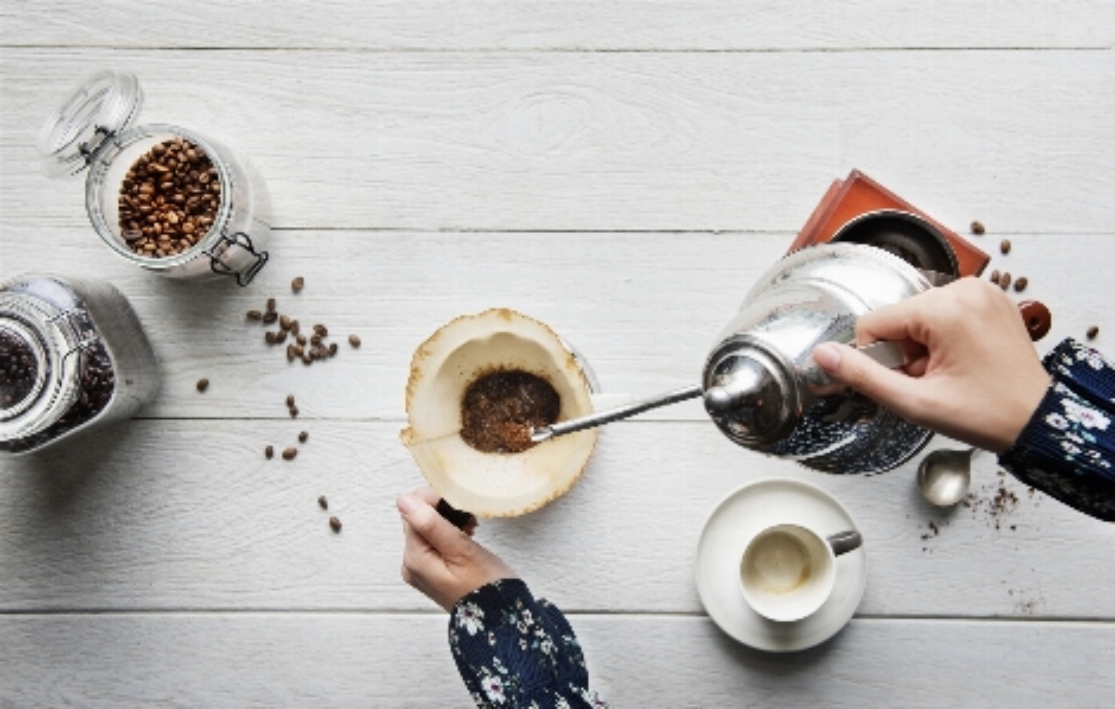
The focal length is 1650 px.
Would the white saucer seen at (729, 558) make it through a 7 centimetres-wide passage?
no

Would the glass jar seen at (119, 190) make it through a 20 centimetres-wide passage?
yes

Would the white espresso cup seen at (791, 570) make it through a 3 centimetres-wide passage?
no

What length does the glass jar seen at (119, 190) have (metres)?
Somewhere around 0.177 metres.

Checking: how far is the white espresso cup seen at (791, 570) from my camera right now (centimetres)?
That's 114.2 centimetres.

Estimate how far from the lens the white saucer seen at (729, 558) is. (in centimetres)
About 114.8 centimetres from the camera.

